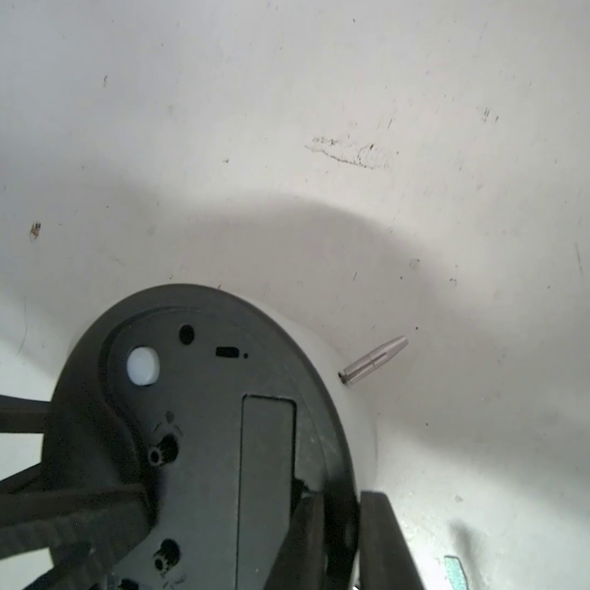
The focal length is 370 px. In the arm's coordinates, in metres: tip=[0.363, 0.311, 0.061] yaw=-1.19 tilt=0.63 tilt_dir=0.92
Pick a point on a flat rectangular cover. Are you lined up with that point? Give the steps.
Flat rectangular cover: pixel (268, 496)
Going straight down, the gripper lands at: (354, 439)
Gap right in the picture ≈ -0.009 m
Gap up in the picture ≈ 0.001 m
Picture right, in the arm's axes = (cos(yaw), sin(yaw)) = (cos(-1.19), sin(-1.19)) = (0.372, -0.928)
Picture up, in the arm's axes = (-sin(yaw), cos(yaw)) = (0.928, 0.372)
Move = gap right × picture right + gap up × picture up = -0.009 × (0.372, -0.928) + 0.001 × (0.928, 0.372) = (-0.002, 0.009) m
New position = tip + move = (0.363, 0.311) + (-0.002, 0.009) = (0.361, 0.320) m
Distance to move = √((-0.002)² + 0.009²) = 0.009 m
Lined up (within 0.02 m)? 0.009 < 0.02, so yes
